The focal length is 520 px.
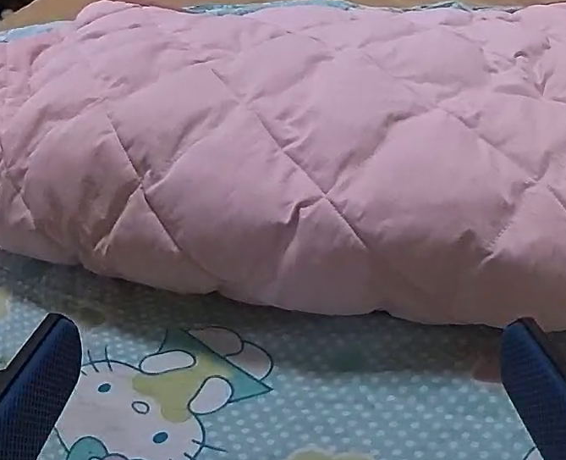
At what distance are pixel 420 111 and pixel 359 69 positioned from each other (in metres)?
0.051

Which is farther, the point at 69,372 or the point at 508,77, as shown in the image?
the point at 508,77

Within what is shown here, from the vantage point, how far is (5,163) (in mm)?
288

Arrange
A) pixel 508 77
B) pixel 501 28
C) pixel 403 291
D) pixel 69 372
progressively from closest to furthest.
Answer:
pixel 69 372 → pixel 403 291 → pixel 508 77 → pixel 501 28

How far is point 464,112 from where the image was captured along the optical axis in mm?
239

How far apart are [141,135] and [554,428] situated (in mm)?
239

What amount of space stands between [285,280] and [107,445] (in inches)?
4.77

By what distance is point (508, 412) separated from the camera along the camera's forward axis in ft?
0.677

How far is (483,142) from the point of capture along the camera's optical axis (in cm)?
22.6

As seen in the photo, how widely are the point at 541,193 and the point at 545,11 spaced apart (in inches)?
8.89

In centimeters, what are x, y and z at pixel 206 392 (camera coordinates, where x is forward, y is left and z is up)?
(24.8, 3.8, -8.1)

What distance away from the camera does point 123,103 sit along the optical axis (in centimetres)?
29.0

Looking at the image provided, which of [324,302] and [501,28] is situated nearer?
[324,302]

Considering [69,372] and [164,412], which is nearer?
[69,372]

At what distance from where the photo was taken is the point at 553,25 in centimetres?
31.8

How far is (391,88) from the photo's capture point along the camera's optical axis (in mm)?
263

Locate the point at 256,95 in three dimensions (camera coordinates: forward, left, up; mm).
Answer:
(279, 15, 74)

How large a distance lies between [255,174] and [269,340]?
0.087 m

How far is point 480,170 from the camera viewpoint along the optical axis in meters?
0.215

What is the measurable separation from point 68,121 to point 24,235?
0.243ft

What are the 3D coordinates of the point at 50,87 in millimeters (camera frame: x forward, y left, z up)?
(324, 162, 95)

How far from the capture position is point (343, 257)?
8.79 inches

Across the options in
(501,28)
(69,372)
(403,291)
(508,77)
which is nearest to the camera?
(69,372)
